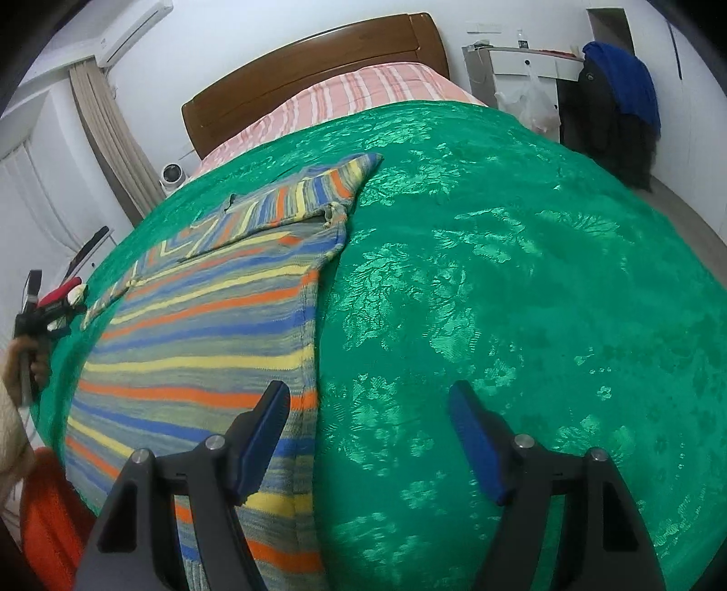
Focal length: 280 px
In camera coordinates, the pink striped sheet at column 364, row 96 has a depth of 1.093 m.
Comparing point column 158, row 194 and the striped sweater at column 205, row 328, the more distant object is point column 158, row 194.
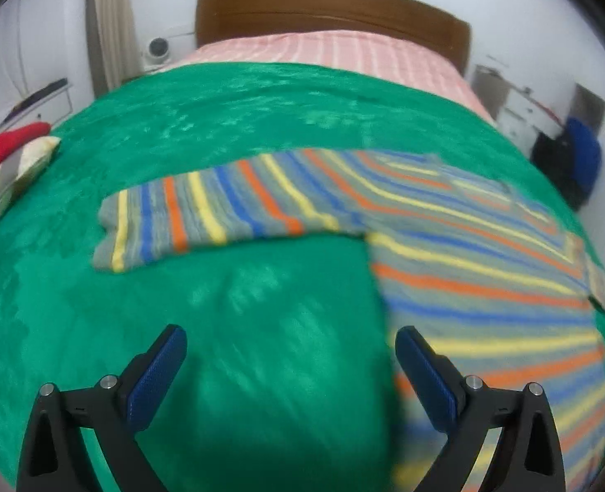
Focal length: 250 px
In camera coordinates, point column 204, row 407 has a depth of 0.111 m.
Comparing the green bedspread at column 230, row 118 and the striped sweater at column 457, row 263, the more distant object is the green bedspread.
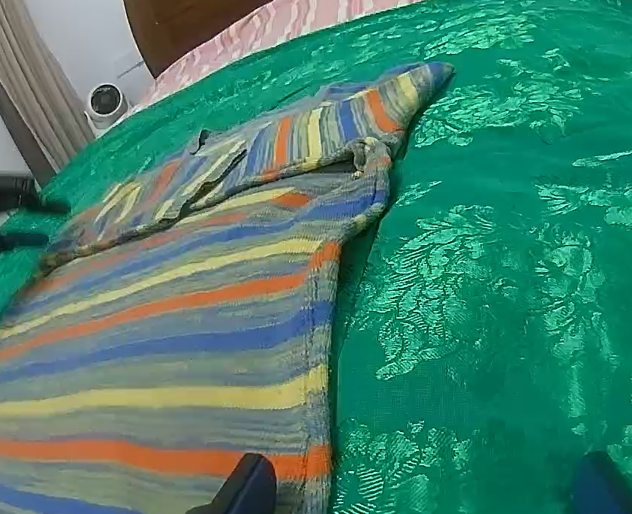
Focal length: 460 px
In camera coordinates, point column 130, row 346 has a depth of 0.213 m.
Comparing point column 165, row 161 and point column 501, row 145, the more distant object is point column 165, row 161.
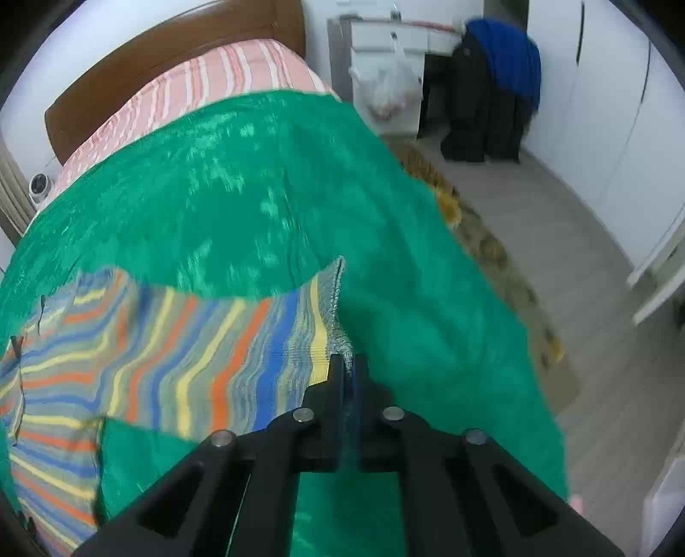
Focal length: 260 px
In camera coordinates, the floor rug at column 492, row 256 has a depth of 0.936 m.
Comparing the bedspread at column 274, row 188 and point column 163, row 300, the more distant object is the bedspread at column 274, row 188.
